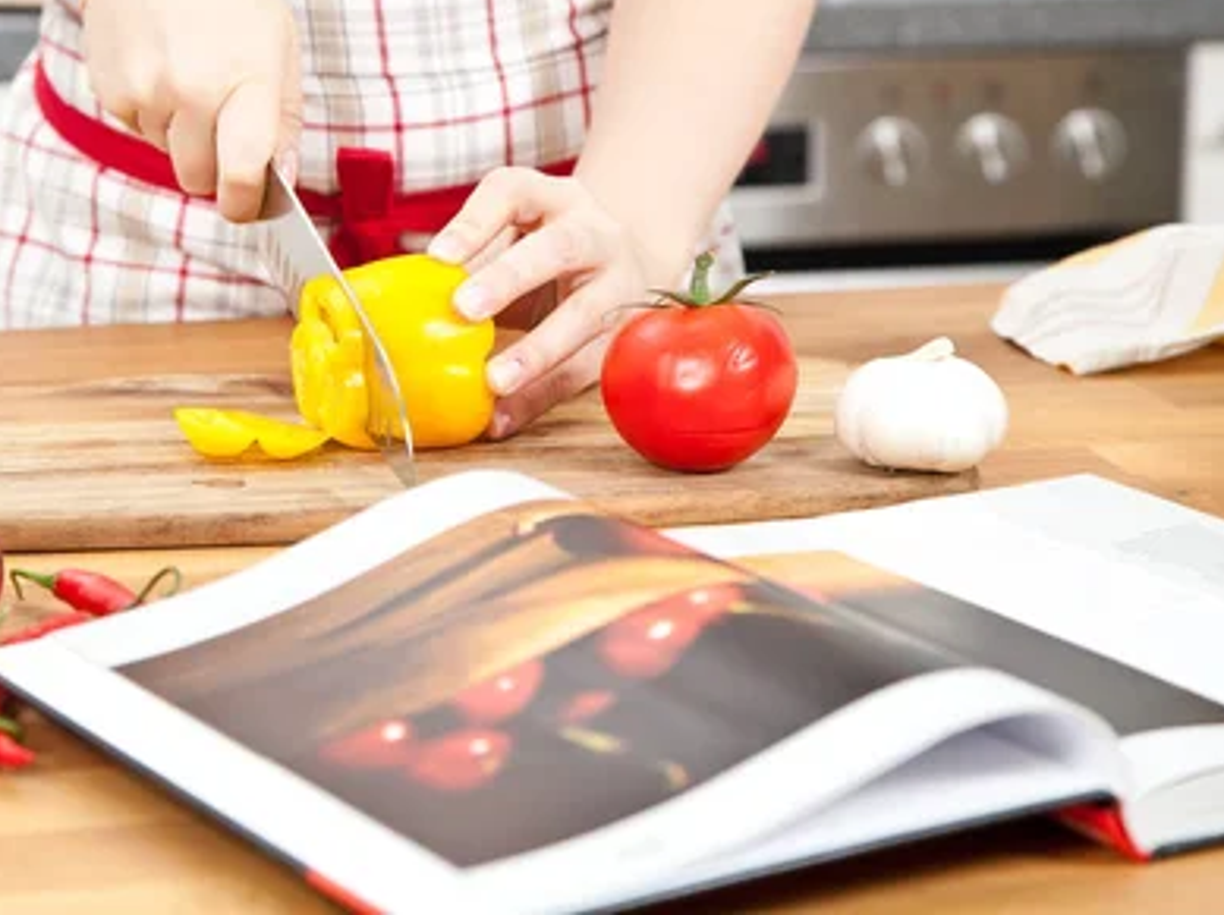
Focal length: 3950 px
the kitchen knife @ <300, 271> or the spot at <901, 237> in front: the kitchen knife @ <300, 271>
depth reading for the spot at <703, 61>: 1.65 metres
est. distance the spot at <901, 237> to the kitchen knife @ <300, 271>: 1.10 metres
the spot at <656, 215> depth from viewpoint: 1.61 metres
3D dist the spot at <703, 61> to the spot at <656, 215>: 0.08 metres
